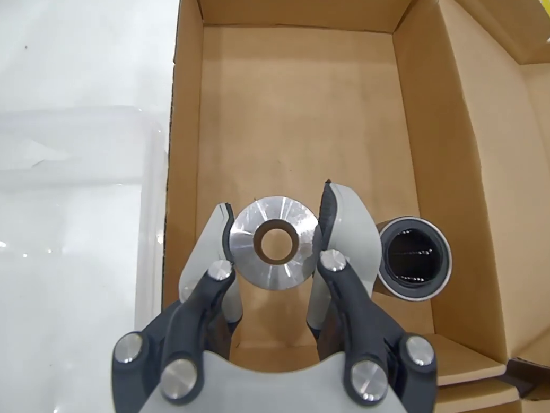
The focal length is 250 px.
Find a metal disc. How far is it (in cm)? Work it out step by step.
Pixel: (276, 212)
Edges: (274, 196), (274, 290)
Size in the image = 290 - 196 = 94 px
Physical size ≈ 4.0 cm
Depth = focal length * physical size / size in the image = 250 * 4.0 / 94 = 10.6 cm
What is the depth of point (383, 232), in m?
0.15
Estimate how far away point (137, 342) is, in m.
0.07
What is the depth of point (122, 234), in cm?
21.3
